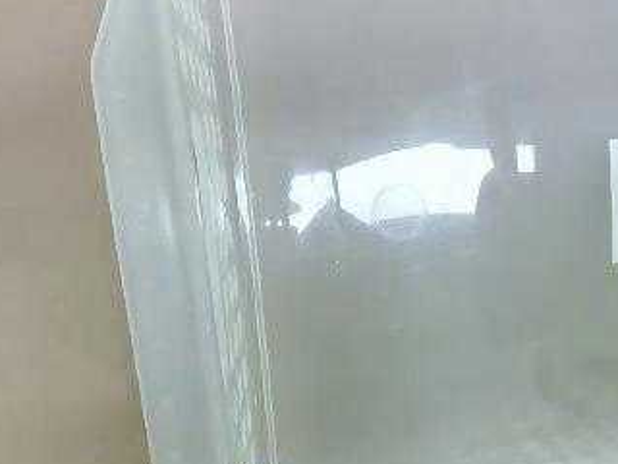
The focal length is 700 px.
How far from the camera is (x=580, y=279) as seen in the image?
7.86 inches

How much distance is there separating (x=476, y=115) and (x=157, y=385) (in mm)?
124

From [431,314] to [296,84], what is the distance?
0.075 m

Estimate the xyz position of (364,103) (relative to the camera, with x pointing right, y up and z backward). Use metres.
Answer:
(0.016, 0.035, -0.190)

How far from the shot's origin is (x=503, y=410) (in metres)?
0.205

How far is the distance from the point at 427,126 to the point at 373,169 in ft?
0.063

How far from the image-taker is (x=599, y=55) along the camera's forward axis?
0.612 ft

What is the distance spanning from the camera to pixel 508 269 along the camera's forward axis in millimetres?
199

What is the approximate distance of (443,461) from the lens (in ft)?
0.679

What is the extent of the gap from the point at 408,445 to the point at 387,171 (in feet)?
0.271

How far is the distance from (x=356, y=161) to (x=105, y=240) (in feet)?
0.245

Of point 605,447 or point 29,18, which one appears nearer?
point 29,18

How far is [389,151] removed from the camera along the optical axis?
19.2cm

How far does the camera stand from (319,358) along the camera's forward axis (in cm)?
20.1

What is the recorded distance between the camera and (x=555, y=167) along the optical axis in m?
0.194

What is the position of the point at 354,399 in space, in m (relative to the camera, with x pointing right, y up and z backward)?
(0.014, -0.049, -0.203)

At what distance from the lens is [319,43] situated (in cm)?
18.7

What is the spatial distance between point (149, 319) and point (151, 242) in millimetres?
12

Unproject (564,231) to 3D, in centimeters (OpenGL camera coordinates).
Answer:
(7.5, 0.1, -19.7)
